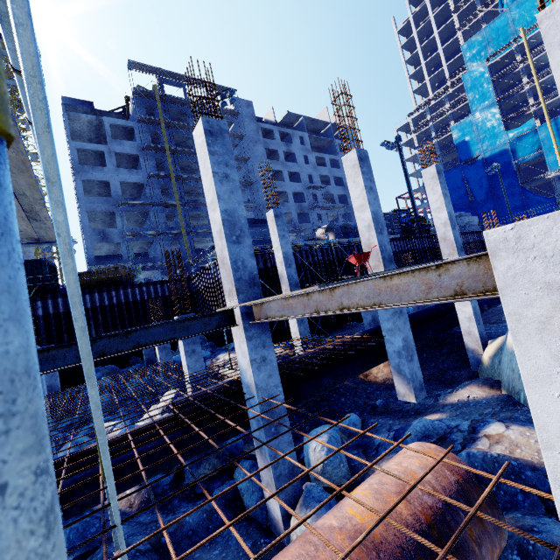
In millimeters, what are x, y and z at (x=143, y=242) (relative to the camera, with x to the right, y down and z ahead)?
(-18905, -5134, 38656)

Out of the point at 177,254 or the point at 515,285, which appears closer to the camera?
the point at 515,285

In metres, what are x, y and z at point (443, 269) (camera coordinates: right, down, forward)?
(1.55, -0.10, 2.67)

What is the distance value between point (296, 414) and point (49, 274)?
64.5 ft

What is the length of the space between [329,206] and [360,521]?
2156 inches

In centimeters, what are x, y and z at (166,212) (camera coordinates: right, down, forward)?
(-1561, -934, 3856)

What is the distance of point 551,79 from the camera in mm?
47438

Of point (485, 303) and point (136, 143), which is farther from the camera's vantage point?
point (136, 143)

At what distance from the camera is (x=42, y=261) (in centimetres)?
1864

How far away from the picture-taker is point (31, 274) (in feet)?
60.1

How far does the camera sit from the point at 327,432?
716 cm

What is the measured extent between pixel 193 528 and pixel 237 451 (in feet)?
6.60

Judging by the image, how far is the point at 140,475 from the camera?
5.98m

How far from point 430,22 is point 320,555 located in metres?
93.5

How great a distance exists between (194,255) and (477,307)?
1374 inches

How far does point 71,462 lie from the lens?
6.71 meters

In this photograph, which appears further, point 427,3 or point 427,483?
point 427,3

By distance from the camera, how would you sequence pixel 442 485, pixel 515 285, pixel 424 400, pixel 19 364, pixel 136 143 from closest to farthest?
pixel 19 364, pixel 515 285, pixel 442 485, pixel 424 400, pixel 136 143

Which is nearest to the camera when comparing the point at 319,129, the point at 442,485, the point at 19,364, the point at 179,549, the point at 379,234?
the point at 19,364

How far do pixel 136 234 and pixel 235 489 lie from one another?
34.9 m

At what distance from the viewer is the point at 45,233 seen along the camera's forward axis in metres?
3.28

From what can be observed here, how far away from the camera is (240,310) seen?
5.71 m

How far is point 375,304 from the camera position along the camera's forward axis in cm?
334
